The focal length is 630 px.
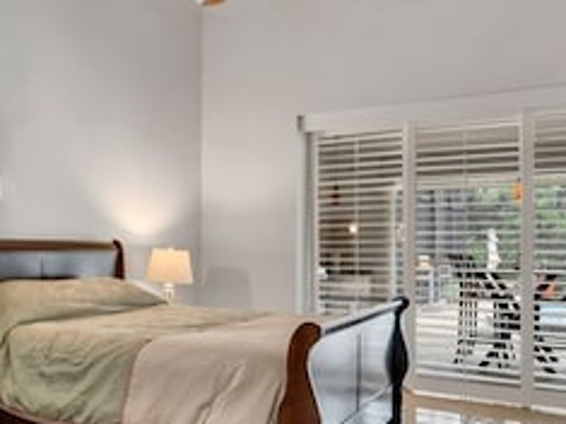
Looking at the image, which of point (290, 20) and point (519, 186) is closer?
point (519, 186)

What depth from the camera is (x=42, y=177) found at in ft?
13.9

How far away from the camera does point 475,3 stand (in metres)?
5.10

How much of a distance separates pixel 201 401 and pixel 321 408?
487mm

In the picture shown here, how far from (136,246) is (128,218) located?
258 millimetres

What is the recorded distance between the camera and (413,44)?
529 centimetres

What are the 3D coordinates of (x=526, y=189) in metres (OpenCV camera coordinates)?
(1.76, -0.13, 4.82)

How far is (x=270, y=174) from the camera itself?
5.72 metres

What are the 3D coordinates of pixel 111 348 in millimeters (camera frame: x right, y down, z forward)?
(-781, 623, 2717)

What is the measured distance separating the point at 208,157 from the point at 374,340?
10.3ft

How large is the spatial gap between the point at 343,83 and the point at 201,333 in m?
3.22

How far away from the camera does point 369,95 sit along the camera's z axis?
541 cm

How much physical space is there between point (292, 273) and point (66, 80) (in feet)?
8.04

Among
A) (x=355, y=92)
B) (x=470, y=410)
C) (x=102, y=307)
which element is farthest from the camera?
(x=355, y=92)

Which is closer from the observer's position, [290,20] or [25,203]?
[25,203]

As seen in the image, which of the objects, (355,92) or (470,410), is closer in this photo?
(470,410)

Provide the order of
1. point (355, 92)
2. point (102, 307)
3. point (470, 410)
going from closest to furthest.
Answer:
1. point (102, 307)
2. point (470, 410)
3. point (355, 92)

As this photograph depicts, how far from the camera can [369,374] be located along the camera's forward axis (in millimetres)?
3245

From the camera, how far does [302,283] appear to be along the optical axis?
555 cm

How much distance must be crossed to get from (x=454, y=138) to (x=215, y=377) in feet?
11.0

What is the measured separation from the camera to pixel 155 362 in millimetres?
2587

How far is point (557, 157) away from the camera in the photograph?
477cm

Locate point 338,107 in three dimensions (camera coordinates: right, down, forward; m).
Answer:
(0.44, -0.86, 5.52)
